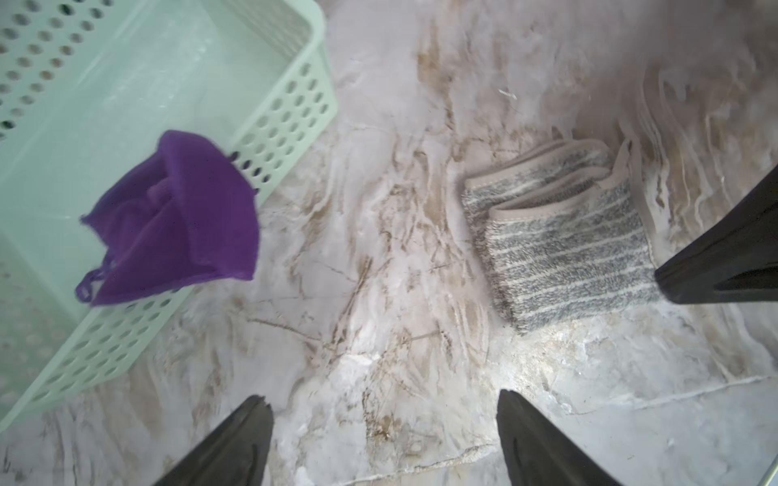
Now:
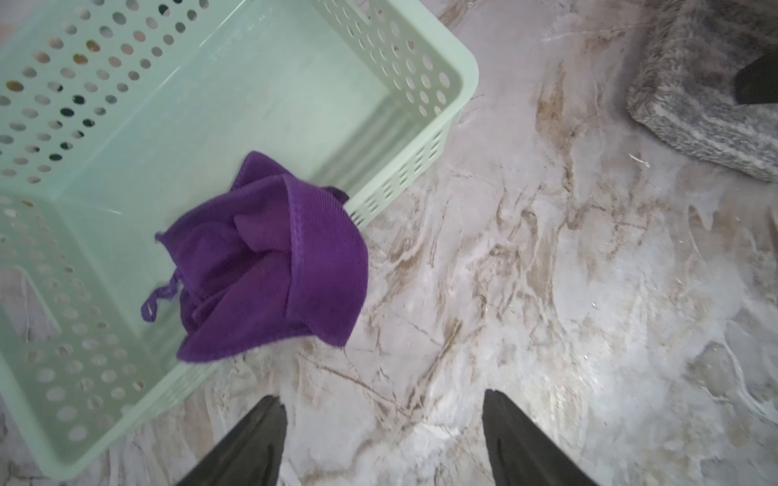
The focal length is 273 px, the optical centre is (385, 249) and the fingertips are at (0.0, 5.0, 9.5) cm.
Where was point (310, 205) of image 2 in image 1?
[184, 150]
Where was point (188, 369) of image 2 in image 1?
[102, 310]
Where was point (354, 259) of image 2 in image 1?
[237, 193]
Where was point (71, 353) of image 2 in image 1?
[15, 346]
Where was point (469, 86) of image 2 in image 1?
[317, 26]
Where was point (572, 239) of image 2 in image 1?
[458, 170]
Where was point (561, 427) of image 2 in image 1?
[466, 336]
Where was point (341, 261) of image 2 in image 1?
[223, 195]
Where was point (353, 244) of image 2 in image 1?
[232, 178]
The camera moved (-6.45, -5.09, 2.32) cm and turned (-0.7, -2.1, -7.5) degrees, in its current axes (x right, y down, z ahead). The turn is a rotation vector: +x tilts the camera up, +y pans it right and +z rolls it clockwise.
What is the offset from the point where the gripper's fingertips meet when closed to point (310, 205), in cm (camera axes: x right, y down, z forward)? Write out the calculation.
Match in image 1: (184, 150)
Lens distortion: small
With the camera's turn undone = (184, 150) rotated by (0.7, 2.1, 7.5) degrees = (212, 124)
Parallax in x = 212 − 310 = -98 px
Pixels from centre = 212 − 385 = -173 px
Depth = (focal length × move right − pixels from centre × move ahead) ÷ parallax = (273 × (-6.45) − (-173) × 2.32) ÷ (-98) = (-1760.85 − (-401.36)) ÷ (-98) = -1359.49 ÷ (-98) = 13.9 cm
Right of the camera = (x − centre x) × depth ÷ focal length = (310 − 385) × 13.9 ÷ 273 = -3.8 cm
Down from the camera = (y − centre y) × depth ÷ focal length = (205 − 249) × 13.9 ÷ 273 = -2.2 cm
Offset = (right, down, depth) − fingertips = (-3.8, -2.2, 13.9) − (0.0, 5.0, 9.5) = (-3.8, -7.2, 4.4) cm
Between the fingers? no
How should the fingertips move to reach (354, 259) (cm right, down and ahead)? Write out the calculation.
Match in image 1: (237, 193)
Lens distortion: small
With the camera's turn undone = (237, 193) rotated by (0.7, 2.1, 7.5) degrees = (258, 173)
Parallax in x = 258 − 354 = -96 px
Pixels from centre = 258 − 385 = -127 px
Depth = (focal length × move right − pixels from centre × move ahead) ÷ parallax = (273 × (-6.45) − (-127) × 2.32) ÷ (-96) = (-1760.85 − (-294.64)) ÷ (-96) = -1466.21 ÷ (-96) = 15.3 cm
Right of the camera = (x − centre x) × depth ÷ focal length = (354 − 385) × 15.3 ÷ 273 = -1.7 cm
Down from the camera = (y − centre y) × depth ÷ focal length = (259 − 249) × 15.3 ÷ 273 = 0.6 cm
Offset = (right, down, depth) − fingertips = (-1.7, 0.6, 15.3) − (0.0, 5.0, 9.5) = (-1.7, -4.4, 5.8) cm
Between the fingers? no
